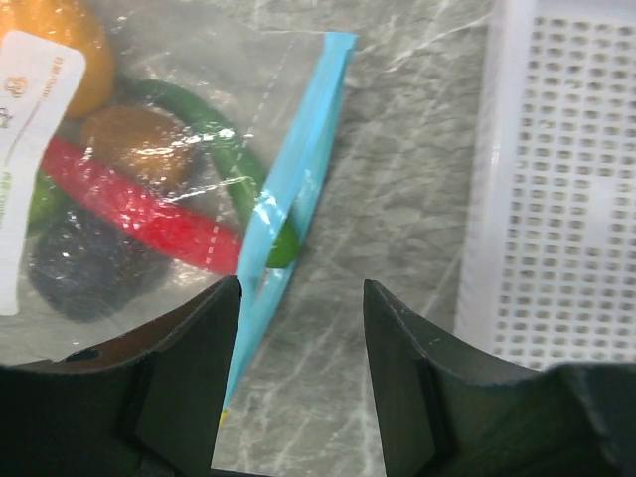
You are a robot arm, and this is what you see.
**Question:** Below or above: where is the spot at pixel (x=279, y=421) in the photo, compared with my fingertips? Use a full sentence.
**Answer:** The spot at pixel (x=279, y=421) appears below the fingertips in the photo.

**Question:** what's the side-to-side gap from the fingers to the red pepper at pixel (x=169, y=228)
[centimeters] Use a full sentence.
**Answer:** The side offset from the fingertips to the red pepper at pixel (x=169, y=228) works out to 8.0 cm to the left.

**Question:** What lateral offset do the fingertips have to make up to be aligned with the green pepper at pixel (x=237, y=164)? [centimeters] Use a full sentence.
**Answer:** With respect to the gripper tips, the lateral displacement of the green pepper at pixel (x=237, y=164) is 4.9 cm to the left.

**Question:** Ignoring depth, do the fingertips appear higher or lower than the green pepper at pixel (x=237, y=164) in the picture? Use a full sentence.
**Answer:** In the picture, the fingertips appear lower than the green pepper at pixel (x=237, y=164).

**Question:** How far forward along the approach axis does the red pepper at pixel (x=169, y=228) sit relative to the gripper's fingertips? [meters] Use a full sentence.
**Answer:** Depth-wise, along the approach, the red pepper at pixel (x=169, y=228) lies in front of the fingers by 0.065 m.

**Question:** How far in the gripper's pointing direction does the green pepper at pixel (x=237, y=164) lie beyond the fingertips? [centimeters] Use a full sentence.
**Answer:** In the pointing direction, the distance still to close between the jaws and the green pepper at pixel (x=237, y=164) is 12.4 cm.

